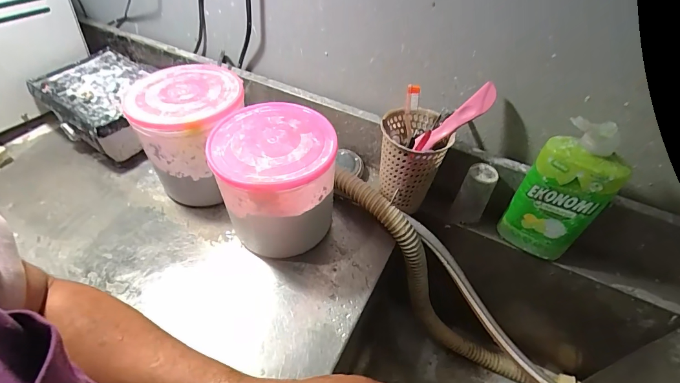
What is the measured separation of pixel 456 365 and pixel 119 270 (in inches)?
24.13

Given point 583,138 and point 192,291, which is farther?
point 192,291

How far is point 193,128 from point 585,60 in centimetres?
48.8

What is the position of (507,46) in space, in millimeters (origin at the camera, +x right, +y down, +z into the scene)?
(211, -182, 465)

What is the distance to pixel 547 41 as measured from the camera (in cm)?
43.6

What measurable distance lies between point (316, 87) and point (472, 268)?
0.422 meters

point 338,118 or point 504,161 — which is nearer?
point 504,161

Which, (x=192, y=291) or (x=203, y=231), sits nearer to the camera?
(x=192, y=291)

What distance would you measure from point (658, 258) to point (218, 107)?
64.0cm

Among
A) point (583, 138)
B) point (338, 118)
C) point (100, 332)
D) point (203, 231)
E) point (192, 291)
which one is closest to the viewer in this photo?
point (100, 332)

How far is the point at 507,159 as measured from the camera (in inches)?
21.55

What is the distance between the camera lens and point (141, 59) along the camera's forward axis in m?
0.777

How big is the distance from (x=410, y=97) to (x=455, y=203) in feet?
0.592

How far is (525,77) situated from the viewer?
47.4 centimetres

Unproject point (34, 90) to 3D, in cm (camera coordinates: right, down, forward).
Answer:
(-52.9, -17.4, 63.8)

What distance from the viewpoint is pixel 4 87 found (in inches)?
24.43

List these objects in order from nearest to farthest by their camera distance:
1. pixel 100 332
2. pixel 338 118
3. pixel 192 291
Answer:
1. pixel 100 332
2. pixel 192 291
3. pixel 338 118

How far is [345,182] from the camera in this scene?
1.853ft

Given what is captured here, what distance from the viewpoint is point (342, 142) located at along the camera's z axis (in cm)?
66.2

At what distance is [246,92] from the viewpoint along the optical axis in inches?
27.07

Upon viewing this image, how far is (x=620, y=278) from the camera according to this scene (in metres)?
0.535

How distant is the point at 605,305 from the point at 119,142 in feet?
2.680

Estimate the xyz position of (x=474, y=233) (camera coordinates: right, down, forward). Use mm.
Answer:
(210, 65, 578)
